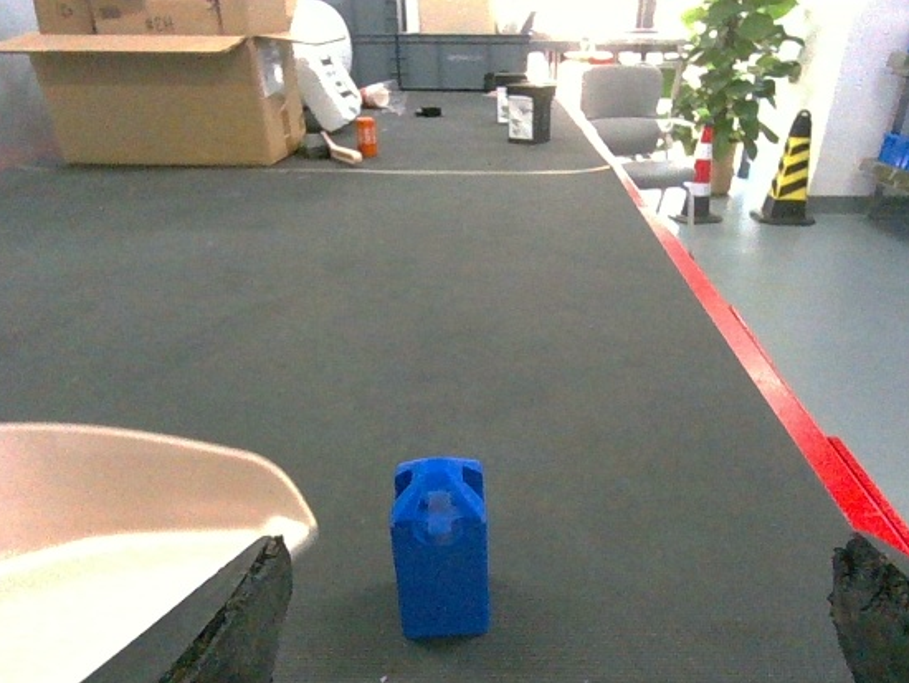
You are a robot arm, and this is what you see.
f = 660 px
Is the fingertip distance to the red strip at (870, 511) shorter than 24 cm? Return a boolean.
false
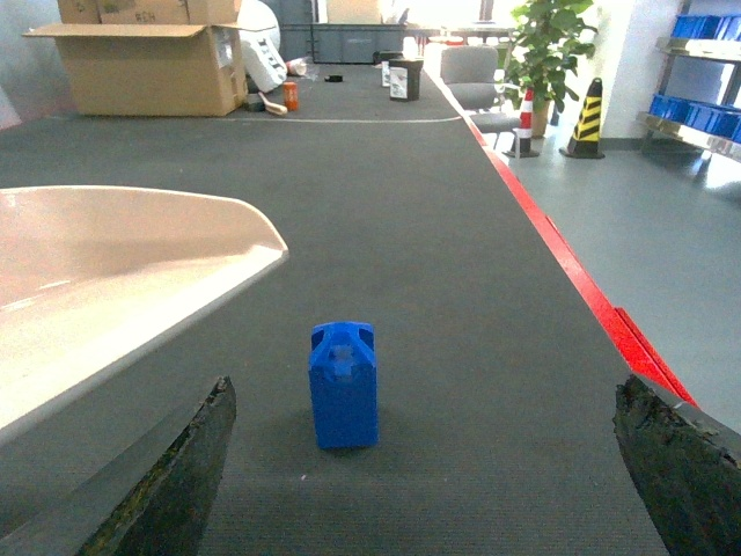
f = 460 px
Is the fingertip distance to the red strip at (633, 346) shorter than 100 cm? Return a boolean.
true
